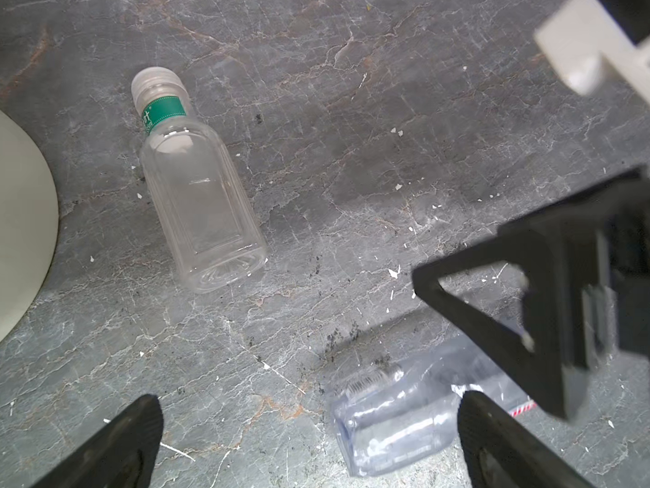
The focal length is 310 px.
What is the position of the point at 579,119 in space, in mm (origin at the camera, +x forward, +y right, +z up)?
(339, 272, 125)

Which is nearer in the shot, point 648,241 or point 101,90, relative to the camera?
point 648,241

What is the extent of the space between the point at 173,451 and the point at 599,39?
1.022 feet

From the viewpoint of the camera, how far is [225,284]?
0.756 ft

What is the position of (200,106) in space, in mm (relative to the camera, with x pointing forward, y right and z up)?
(269, -112, 116)

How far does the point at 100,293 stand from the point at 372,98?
11.24 inches

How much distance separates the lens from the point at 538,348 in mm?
111

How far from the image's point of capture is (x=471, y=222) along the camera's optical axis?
29.2cm

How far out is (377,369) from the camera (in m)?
0.25

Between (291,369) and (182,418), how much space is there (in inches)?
3.36

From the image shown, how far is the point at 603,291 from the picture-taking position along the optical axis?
0.10 meters

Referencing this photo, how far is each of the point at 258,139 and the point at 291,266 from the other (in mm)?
111

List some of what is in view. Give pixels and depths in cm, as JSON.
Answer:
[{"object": "green label", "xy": [164, 111], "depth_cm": 21.9}]

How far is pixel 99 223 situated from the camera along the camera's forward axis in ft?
0.78

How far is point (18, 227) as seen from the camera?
190mm

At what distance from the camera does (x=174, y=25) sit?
28.0 cm

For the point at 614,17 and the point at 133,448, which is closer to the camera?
the point at 133,448

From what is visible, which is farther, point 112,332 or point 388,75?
point 388,75
